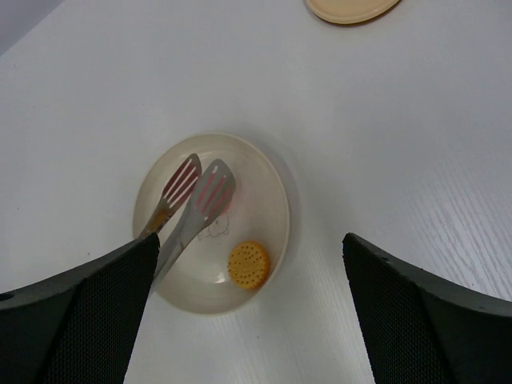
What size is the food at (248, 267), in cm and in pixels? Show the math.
Actual span: about 4.6 cm
Edges: (248, 242), (248, 289)
Span in the image = 289 - 242 = 47 px
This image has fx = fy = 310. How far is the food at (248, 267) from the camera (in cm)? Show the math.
Depth = focal length * actual span / span in the image = 310 * 4.6 / 47 = 30.3 cm
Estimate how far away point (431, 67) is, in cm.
28.9
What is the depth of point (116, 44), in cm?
46.7
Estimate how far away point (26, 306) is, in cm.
6.5
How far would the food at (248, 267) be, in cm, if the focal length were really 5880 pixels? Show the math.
Depth = focal length * actual span / span in the image = 5880 * 4.6 / 47 = 575.5 cm
